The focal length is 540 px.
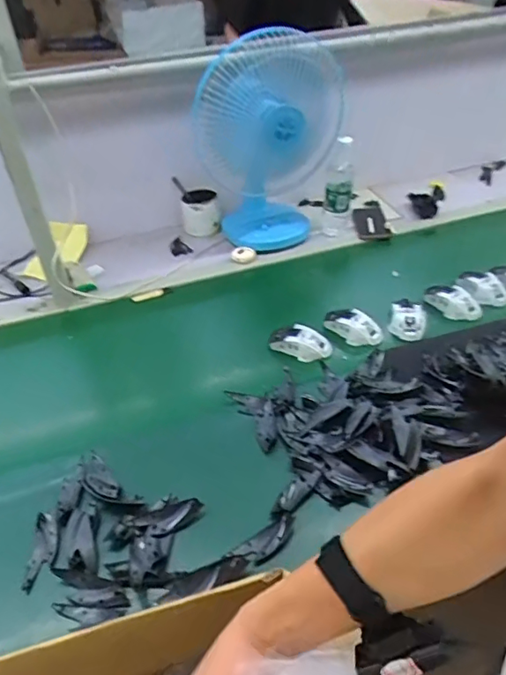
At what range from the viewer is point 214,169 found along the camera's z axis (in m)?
1.177

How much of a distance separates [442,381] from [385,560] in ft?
1.708

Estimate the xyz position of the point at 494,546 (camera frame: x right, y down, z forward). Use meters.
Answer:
(0.167, 0.145, 0.371)

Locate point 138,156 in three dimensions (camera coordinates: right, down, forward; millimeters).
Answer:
(-279, -442, 1308)

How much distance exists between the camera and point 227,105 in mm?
1028

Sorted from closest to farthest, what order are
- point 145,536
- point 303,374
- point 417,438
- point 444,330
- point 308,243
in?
point 145,536 < point 417,438 < point 303,374 < point 444,330 < point 308,243

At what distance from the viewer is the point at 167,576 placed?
2.141ft

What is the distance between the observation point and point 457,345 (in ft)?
2.937

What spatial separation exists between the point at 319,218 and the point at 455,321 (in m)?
0.461

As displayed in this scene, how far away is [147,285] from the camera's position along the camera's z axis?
1176 mm

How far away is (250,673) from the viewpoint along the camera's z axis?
38.7 cm

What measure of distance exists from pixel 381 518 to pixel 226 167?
0.945 metres

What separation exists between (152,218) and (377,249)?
1.934 ft

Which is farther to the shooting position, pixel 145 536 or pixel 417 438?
pixel 417 438

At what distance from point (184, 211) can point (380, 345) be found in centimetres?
61.5

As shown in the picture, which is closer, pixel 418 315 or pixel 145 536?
pixel 145 536

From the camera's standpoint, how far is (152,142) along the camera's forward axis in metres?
1.266

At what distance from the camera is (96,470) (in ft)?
2.565

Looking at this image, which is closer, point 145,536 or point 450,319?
point 145,536

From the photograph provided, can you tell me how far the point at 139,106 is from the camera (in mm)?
1190

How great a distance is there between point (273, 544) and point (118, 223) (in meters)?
1.024

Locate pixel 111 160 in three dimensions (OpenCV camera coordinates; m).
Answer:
(-0.352, -0.440, 1.335)

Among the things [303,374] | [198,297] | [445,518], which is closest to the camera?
[445,518]
